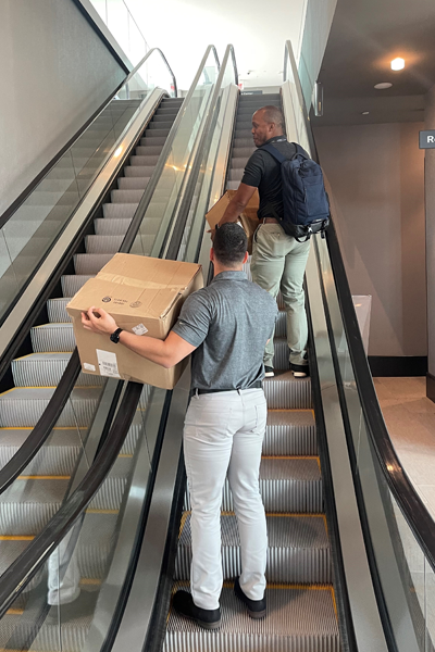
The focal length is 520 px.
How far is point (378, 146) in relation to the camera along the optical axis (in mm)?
9523

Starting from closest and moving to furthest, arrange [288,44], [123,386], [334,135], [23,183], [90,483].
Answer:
1. [90,483]
2. [123,386]
3. [23,183]
4. [288,44]
5. [334,135]

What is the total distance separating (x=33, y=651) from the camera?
156cm

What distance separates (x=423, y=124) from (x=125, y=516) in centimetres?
923

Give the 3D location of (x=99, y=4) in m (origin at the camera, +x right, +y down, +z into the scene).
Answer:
(-1.98, -5.40, 8.79)

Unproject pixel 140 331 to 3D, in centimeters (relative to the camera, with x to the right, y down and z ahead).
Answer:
(-31, 2, 210)

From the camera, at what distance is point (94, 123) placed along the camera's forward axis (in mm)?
6641

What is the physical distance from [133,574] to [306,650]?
2.77 ft

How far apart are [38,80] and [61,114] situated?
2.32 feet

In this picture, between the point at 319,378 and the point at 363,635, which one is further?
the point at 319,378

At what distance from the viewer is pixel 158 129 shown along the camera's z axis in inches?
334

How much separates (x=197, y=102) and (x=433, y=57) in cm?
299

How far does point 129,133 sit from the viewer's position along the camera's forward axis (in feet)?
26.2

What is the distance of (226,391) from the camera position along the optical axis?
2.19 metres

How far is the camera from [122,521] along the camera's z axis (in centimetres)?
243

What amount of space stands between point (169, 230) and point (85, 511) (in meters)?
3.19

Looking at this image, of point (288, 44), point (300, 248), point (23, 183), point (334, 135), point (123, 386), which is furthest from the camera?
point (334, 135)

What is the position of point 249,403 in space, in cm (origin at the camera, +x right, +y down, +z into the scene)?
(14, 33, 221)

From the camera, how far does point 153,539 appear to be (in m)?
2.61

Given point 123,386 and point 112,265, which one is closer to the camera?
point 112,265

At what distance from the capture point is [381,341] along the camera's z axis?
32.1 ft

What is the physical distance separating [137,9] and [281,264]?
37.9 ft

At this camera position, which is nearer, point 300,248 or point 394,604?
point 394,604
